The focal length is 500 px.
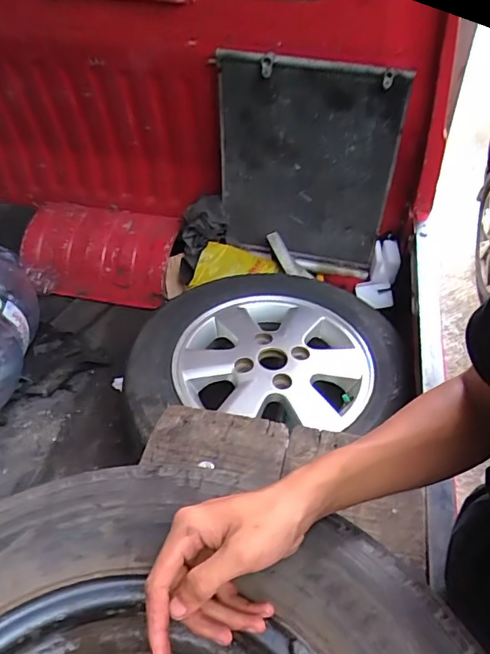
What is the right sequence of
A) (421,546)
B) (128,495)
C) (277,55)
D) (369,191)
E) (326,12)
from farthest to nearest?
(369,191), (277,55), (326,12), (421,546), (128,495)

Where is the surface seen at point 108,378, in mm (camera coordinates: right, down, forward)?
(-306, 116, 1129)

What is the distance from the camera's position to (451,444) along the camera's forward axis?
43.9 centimetres

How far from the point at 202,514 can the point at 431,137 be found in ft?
3.11

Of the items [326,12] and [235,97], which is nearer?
[326,12]

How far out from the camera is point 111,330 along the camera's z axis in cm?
121.1

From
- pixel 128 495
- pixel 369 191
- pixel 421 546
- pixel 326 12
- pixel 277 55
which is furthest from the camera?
pixel 369 191

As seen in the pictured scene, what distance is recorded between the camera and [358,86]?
94.5 cm

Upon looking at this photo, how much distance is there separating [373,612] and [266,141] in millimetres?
931

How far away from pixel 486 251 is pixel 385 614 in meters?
1.84

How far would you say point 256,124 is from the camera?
1048 millimetres

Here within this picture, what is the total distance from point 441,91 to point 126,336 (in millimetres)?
839

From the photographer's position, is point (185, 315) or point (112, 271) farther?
point (112, 271)

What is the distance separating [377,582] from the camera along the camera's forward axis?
1.216 feet

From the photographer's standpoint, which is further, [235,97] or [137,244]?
[137,244]

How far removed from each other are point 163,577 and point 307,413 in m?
0.58

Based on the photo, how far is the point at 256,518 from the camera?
34.1cm

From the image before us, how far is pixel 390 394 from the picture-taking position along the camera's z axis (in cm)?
89.3

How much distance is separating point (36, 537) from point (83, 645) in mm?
90

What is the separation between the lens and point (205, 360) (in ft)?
3.10

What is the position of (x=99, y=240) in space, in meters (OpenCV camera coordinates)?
(-0.391, -0.233, 1.350)

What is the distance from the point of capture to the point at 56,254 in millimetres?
1324

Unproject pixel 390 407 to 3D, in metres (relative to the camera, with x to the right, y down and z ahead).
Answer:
(0.254, 0.141, 0.879)
